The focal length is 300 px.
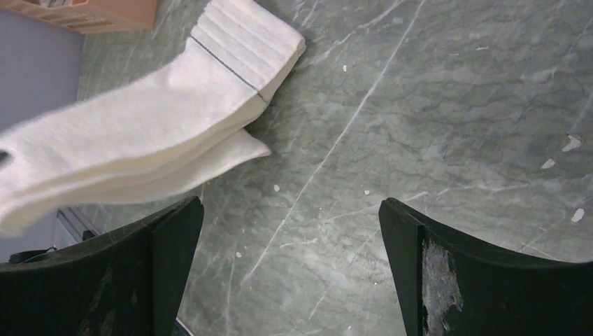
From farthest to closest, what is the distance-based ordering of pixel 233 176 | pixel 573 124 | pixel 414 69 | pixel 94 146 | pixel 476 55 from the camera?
pixel 233 176 > pixel 94 146 > pixel 414 69 > pixel 476 55 > pixel 573 124

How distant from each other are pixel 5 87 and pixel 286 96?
0.648m

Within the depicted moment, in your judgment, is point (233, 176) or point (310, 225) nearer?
point (310, 225)

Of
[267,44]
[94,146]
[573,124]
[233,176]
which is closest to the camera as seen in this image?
[573,124]

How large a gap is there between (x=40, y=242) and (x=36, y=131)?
65.2 centimetres

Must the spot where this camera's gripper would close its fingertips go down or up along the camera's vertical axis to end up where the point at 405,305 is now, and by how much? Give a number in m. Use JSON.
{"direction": "down", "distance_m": 0.032}

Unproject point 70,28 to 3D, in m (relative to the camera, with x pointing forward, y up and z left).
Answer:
(0.616, 0.284, 0.475)

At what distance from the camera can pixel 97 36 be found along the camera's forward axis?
0.601 metres

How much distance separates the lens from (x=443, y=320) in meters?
0.081

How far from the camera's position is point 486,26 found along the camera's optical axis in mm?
198

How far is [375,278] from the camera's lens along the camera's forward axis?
24.1cm

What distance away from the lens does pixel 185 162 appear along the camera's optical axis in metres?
0.270

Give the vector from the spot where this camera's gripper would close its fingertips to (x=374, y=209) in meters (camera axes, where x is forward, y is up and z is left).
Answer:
(0.094, -0.016, -0.064)

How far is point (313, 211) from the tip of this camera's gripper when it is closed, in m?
0.132

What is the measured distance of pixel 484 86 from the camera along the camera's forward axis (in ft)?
0.650

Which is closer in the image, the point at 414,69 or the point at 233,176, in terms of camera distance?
the point at 414,69

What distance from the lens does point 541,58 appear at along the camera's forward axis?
18.1cm

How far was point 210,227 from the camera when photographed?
36.8 cm

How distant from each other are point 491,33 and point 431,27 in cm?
4.0

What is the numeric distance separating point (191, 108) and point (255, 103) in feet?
0.210

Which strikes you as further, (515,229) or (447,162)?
(447,162)

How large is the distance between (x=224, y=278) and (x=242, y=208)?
3.47 inches

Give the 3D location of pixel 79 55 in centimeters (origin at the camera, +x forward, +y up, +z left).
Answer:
(66.2, 24.4, 49.1)

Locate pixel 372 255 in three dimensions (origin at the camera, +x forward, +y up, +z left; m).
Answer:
(0.243, -0.071, -0.057)

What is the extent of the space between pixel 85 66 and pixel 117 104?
0.473 m

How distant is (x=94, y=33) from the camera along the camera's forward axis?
611 mm

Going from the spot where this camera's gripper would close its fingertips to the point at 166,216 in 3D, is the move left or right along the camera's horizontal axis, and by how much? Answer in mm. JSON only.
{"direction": "left", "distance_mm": 45}
